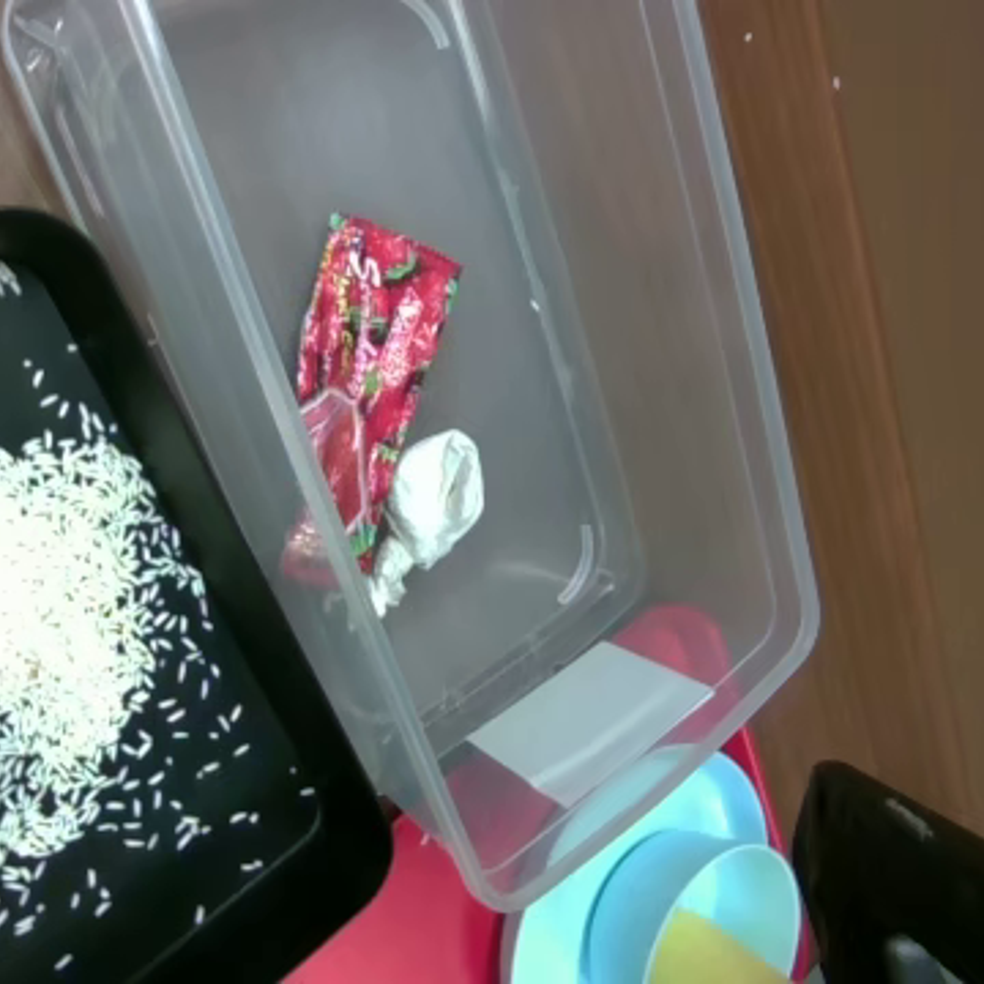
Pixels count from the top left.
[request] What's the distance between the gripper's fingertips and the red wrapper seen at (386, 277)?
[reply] My estimate: 26.4 cm.
